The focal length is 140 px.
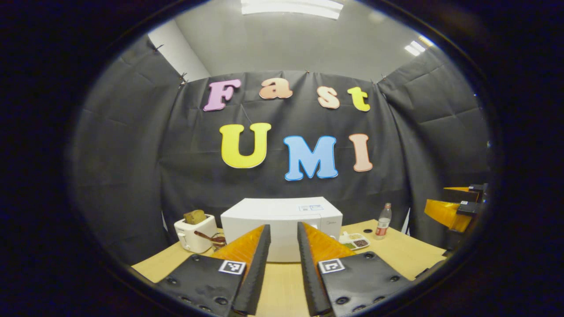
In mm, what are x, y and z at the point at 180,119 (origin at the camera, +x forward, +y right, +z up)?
(856, -810, 384)

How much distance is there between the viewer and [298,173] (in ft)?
2.96

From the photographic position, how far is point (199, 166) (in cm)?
83.2

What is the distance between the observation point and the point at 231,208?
1.753ft

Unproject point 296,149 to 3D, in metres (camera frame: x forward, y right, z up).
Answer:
(0.925, 0.092, 0.095)

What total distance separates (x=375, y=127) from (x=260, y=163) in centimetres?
100.1

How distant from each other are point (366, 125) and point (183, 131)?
1.46 m

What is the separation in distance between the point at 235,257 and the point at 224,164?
0.86m

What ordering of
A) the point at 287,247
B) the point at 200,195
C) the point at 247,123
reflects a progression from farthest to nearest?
1. the point at 247,123
2. the point at 200,195
3. the point at 287,247

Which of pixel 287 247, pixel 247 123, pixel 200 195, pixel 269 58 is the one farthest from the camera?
pixel 269 58

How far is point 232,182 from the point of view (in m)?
0.86

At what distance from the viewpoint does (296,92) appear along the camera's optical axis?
1004 mm

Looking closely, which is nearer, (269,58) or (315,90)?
(315,90)

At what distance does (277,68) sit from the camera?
2.23 metres

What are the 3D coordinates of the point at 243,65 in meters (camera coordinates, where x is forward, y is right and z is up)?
(2.156, -0.805, 2.237)

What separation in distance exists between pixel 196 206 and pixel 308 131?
98.3 centimetres

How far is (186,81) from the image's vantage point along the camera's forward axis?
0.95m

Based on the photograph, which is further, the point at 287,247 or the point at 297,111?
the point at 297,111

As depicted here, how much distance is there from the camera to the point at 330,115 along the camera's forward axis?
3.211 ft

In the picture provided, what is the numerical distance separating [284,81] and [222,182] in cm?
104.9

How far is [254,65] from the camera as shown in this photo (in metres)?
2.16

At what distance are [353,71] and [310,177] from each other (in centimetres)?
243.5

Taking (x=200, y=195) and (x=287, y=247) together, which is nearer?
(x=287, y=247)
